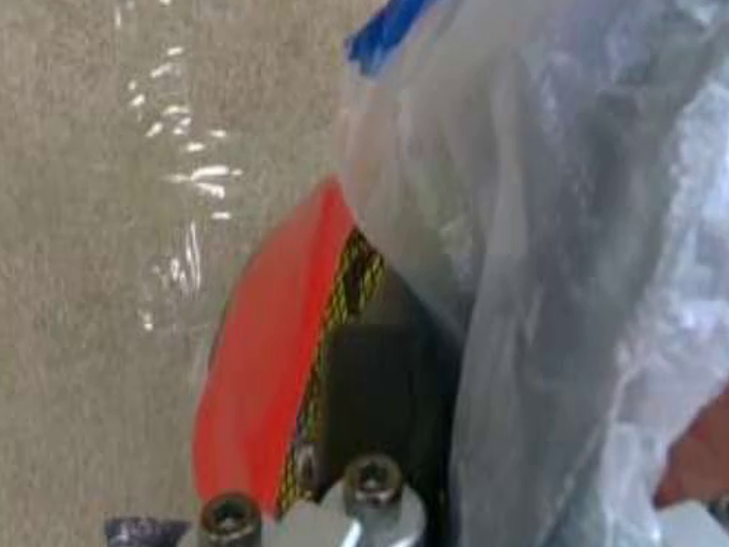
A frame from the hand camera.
[request] i need the depth for the point at (x=131, y=323)
A) 0.412 meters
B) 0.287 meters
[reply] A
[request] Quick check: how far is the point at (x=351, y=544) from the point at (x=451, y=277)?
A) 0.043 meters
B) 0.025 meters
[reply] A
[request] If you measured straight from the point at (x=365, y=496) to the point at (x=74, y=201) with a ruler, what would you get?
A) 0.734 meters
B) 0.356 meters
[reply] B
